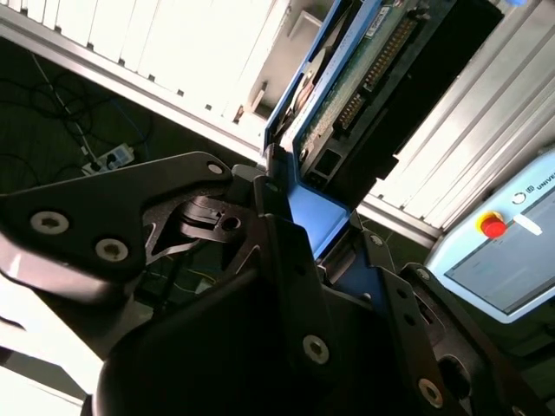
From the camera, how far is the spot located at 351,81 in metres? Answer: 0.126 meters or so.
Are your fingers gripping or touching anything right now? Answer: Yes, my fingers are at a blue part that holds a green circuit board.
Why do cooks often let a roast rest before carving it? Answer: Resting helps the meat keep more of its juices when it is cut.
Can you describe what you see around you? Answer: My black gripper fills the lower part of the view, reaching toward a blue and black electronic device with exposed circuitry. Pale grooved work surfaces lie beyond it, with a dark floor and some cables visible between and below them. At the right edge there is a light blue control panel with a screen and a red button.
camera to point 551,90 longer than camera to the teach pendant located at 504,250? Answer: No.
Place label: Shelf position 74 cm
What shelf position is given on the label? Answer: 74 cm
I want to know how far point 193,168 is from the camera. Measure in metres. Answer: I'd estimate 0.104 meters.
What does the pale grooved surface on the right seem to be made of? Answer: It seems to be made of metal, probably aluminium.
